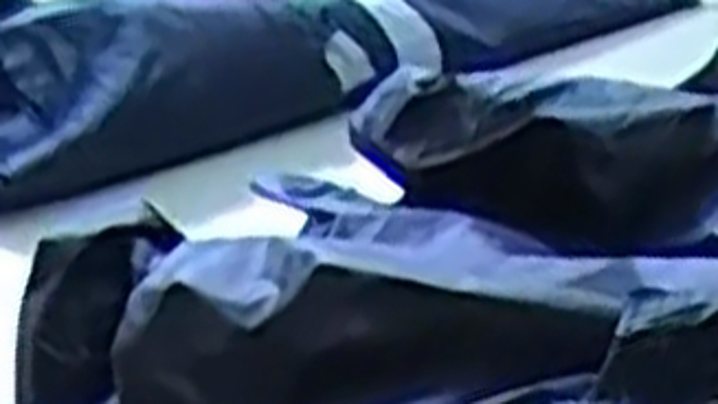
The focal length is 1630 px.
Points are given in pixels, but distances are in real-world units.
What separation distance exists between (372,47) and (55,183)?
0.960 feet

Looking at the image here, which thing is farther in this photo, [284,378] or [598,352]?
[284,378]

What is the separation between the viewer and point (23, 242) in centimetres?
117.3

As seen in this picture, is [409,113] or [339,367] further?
[409,113]

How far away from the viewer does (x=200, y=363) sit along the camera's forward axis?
66.8 centimetres

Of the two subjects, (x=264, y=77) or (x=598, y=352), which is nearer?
(x=598, y=352)

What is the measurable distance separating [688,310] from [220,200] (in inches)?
27.61

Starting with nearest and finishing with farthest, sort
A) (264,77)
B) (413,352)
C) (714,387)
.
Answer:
(714,387), (413,352), (264,77)

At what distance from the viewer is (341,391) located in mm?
619

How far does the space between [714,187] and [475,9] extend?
0.89 metres

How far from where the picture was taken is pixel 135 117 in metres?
1.24

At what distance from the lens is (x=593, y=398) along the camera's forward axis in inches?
20.72

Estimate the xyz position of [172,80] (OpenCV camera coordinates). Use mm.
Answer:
(-140, -92, 1267)

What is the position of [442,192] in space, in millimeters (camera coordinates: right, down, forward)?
(39, -5, 767)

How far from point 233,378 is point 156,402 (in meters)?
0.04

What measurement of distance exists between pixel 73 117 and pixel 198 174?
0.11 m

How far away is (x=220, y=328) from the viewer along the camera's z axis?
2.184 feet

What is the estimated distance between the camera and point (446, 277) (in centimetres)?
61.5

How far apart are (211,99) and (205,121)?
0.02 metres

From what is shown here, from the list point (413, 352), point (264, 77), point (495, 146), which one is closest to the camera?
point (413, 352)

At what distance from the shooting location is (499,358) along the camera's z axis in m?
0.57

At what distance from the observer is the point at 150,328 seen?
68.5cm

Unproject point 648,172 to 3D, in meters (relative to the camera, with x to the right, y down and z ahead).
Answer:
(0.119, -0.012, 0.664)
